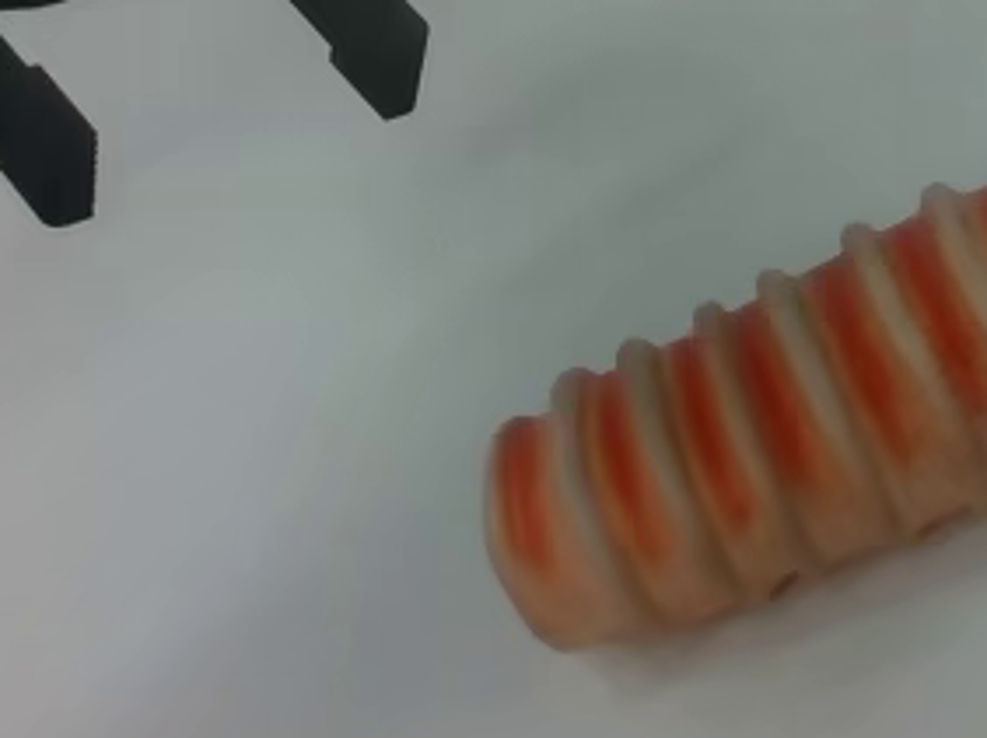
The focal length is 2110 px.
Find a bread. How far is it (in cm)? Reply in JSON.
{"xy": [922, 379], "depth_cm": 37.7}
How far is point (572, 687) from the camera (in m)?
0.403
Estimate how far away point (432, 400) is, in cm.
49.5
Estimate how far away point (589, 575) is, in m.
0.380
